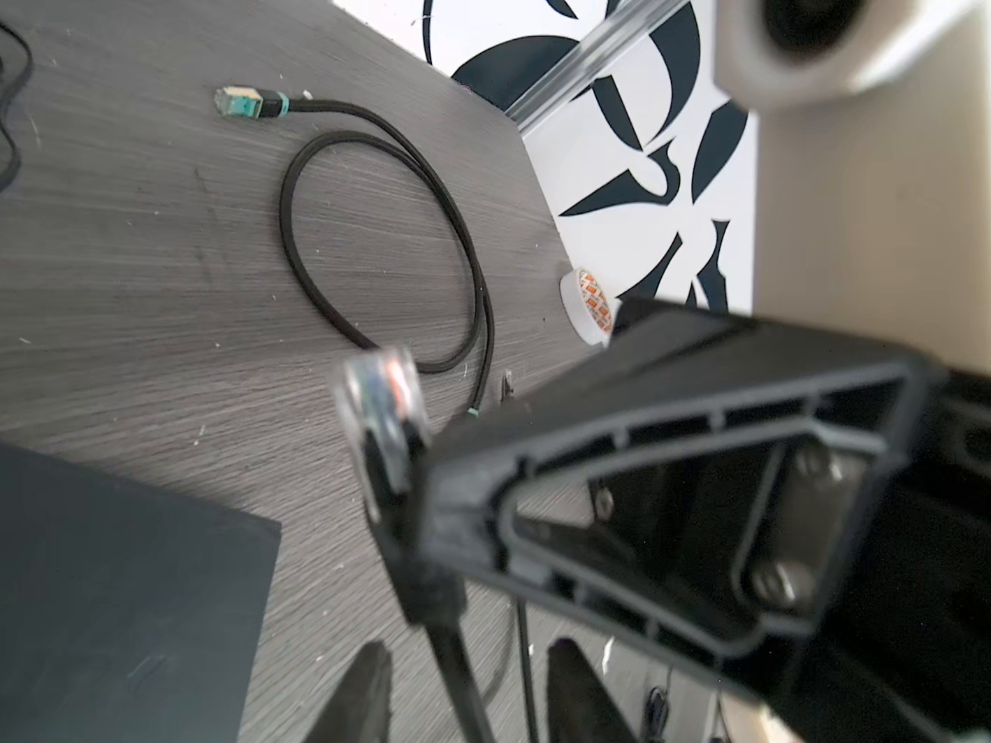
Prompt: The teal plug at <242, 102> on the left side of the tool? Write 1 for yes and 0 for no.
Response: 1

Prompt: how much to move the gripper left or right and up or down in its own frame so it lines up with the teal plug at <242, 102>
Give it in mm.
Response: 123 to the left / 111 up

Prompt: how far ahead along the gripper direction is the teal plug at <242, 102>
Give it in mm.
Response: 251

